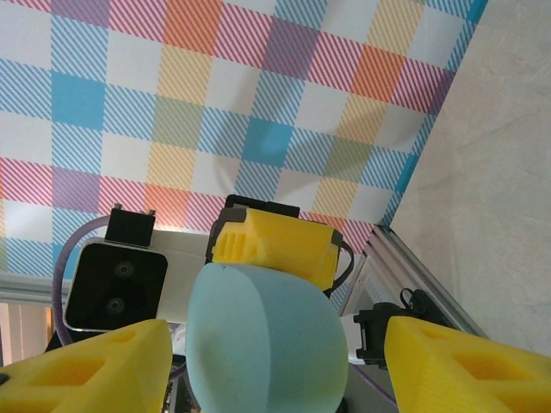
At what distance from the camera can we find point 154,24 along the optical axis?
0.560 meters

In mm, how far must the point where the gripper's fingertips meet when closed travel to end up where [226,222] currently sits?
67

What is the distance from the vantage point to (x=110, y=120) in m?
0.616

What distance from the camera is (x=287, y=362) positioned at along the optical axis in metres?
0.068

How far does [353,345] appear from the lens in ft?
1.527

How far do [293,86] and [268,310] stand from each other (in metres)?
0.611

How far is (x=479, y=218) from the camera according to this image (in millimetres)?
497

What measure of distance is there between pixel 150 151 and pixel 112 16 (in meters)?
0.230

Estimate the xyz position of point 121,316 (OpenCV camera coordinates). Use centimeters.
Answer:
(-7.3, 5.3, 16.3)

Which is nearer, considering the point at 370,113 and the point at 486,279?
the point at 486,279

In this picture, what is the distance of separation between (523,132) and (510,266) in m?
0.181

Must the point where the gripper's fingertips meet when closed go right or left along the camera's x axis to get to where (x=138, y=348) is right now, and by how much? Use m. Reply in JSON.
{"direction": "left", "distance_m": 0.031}

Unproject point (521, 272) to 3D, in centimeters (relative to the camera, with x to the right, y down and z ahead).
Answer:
(31.4, 8.1, 42.1)

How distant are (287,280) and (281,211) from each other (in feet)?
0.335

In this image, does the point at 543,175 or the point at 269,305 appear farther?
the point at 543,175

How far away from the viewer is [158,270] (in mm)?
170

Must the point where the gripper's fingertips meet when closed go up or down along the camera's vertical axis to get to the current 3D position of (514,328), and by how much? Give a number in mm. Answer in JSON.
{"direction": "down", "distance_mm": 115}

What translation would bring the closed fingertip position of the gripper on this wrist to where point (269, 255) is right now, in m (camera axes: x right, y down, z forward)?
(-0.002, -0.019, 0.021)

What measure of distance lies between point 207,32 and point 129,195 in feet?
1.127

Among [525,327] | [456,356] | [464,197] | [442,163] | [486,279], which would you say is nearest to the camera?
[456,356]

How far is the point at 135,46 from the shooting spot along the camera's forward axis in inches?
22.43

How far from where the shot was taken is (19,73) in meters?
0.567

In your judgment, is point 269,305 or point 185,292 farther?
point 185,292

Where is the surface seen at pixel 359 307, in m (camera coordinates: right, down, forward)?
(0.205, 0.233, 0.788)

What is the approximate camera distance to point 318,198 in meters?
0.733

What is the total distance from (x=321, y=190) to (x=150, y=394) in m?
0.666

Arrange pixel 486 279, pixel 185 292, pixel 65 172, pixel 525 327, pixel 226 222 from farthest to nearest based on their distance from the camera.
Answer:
pixel 65 172, pixel 486 279, pixel 525 327, pixel 185 292, pixel 226 222
